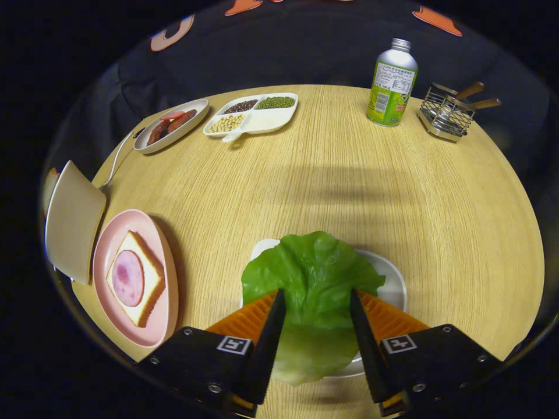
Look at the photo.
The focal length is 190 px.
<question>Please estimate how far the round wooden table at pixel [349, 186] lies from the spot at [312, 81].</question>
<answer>47.7cm</answer>
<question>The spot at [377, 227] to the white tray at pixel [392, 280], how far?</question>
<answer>6.4cm</answer>
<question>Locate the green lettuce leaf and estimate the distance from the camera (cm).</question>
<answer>[314, 279], 12.8cm</answer>
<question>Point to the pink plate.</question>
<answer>[167, 290]</answer>
